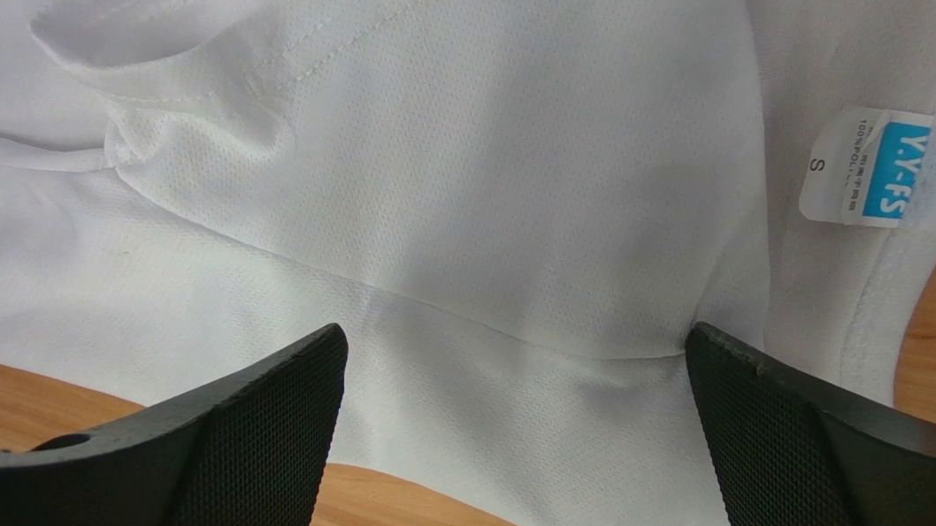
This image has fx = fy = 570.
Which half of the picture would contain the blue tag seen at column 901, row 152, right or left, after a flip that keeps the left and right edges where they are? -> right
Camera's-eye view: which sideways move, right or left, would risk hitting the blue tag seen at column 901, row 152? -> right
